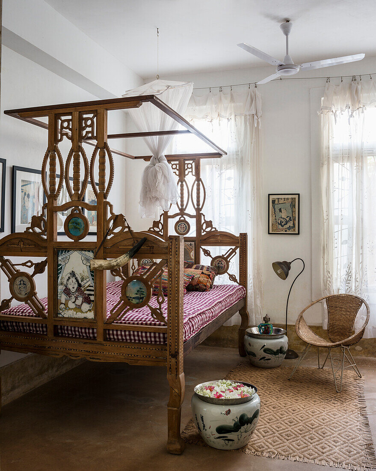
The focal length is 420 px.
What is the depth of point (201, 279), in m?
4.979
